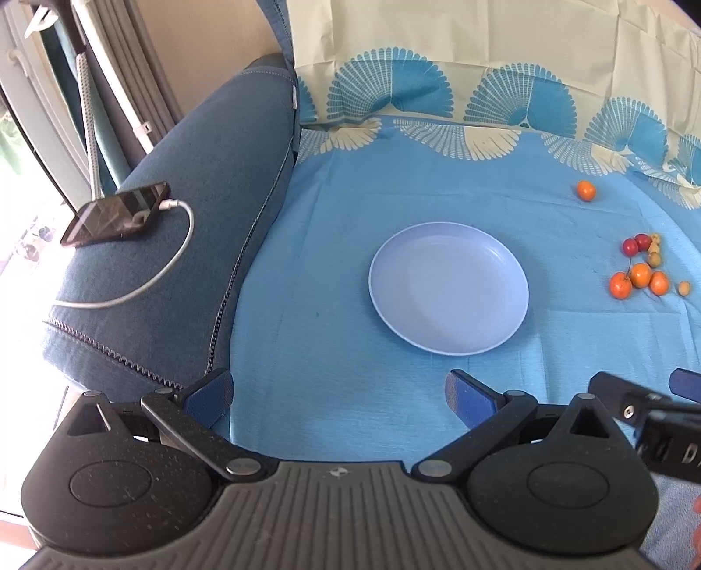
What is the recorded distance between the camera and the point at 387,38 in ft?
1.566

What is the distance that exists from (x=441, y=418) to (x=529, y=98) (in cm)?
63.5

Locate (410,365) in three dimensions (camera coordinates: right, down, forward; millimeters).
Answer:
(73, 77, 338)

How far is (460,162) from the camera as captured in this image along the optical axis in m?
0.528

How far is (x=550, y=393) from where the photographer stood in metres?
0.292

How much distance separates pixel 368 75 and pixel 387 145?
153 mm

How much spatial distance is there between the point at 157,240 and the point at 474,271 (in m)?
0.370

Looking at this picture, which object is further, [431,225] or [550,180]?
[550,180]

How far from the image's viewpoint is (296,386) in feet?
1.106

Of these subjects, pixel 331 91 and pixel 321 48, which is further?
pixel 331 91

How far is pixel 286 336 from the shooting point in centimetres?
37.0

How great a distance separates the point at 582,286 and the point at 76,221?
0.673 metres

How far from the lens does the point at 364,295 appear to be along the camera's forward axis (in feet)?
1.295

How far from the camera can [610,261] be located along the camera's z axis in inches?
14.70

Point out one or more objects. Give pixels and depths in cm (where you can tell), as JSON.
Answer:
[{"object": "phone", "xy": [116, 213], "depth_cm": 29.1}, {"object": "pale blue plate", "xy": [448, 287], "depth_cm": 38.4}, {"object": "white cable", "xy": [166, 267]}, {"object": "lone orange", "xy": [586, 190], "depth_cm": 43.0}, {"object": "blue cloth", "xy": [350, 245], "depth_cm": 44.4}]

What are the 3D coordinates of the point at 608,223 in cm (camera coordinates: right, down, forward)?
(45.8, -12.1, 41.3)

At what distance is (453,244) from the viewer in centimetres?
41.6

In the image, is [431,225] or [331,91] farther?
[331,91]
